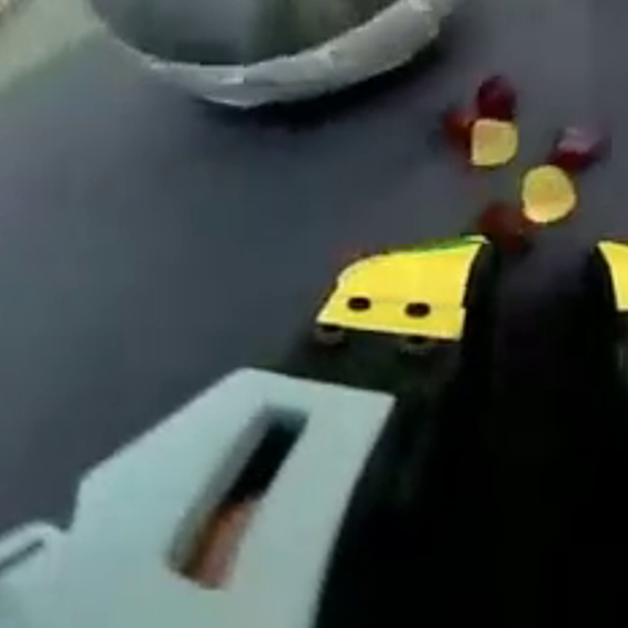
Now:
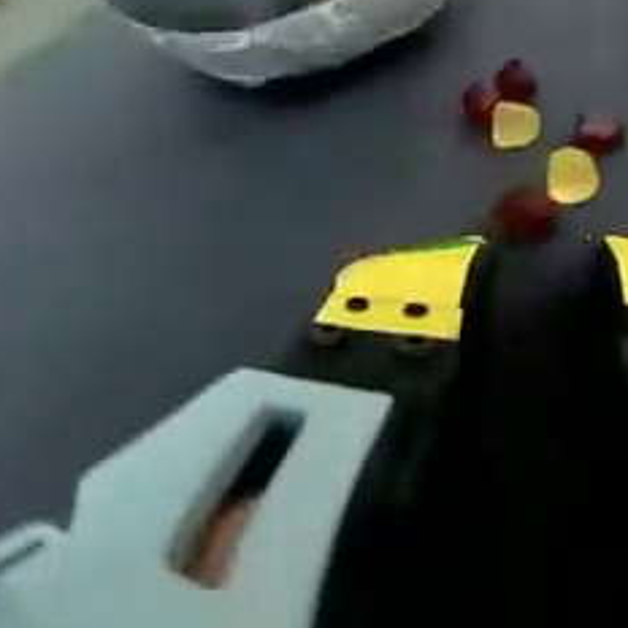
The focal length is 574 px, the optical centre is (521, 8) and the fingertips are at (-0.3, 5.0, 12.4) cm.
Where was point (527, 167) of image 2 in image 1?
[506, 184]
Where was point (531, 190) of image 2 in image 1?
[509, 208]
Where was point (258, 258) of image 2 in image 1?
[254, 271]
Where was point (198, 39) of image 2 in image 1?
[196, 71]
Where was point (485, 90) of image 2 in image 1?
[465, 109]
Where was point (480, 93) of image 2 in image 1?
[459, 112]
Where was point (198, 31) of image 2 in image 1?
[196, 63]
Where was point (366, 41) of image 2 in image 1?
[358, 75]
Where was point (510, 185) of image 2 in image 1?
[490, 202]
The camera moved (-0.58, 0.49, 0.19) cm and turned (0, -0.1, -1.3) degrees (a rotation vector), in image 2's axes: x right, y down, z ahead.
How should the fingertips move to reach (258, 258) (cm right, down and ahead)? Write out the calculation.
Match in image 1: (254, 271)
Lens distortion: too large to triangulate
Depth ≈ 14.2 cm
Right of the camera ≈ -7.6 cm
Down from the camera ≈ 7.2 cm
Offset = (right, down, depth) - fingertips = (-7.6, 7.2, 14.2) - (-0.3, 5.0, 12.4) = (-7.3, 2.2, 1.8) cm
Between the fingers? no
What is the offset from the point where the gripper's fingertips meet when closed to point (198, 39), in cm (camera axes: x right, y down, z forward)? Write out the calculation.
Match in image 1: (196, 71)
Lens distortion: too large to triangulate
Depth ≈ 17.2 cm
Right of the camera ≈ -10.9 cm
Down from the camera ≈ 1.0 cm
Offset = (right, down, depth) - fingertips = (-10.9, 1.0, 17.2) - (-0.3, 5.0, 12.4) = (-10.6, -4.0, 4.8) cm
Between the fingers? no
